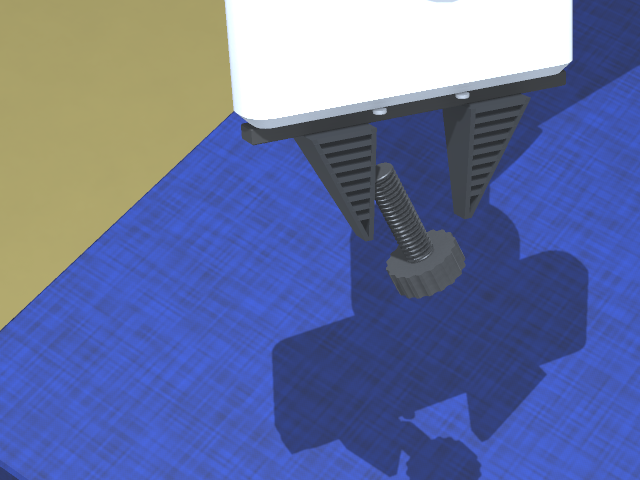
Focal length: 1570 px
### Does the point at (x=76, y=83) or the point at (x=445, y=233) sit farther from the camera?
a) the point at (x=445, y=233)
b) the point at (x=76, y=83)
b)

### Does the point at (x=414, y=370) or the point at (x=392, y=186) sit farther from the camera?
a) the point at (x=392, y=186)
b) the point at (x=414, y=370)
b)

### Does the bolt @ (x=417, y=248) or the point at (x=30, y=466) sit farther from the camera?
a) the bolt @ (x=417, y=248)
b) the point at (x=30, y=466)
b)

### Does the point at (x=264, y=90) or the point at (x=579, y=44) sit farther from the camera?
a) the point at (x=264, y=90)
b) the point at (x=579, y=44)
b)

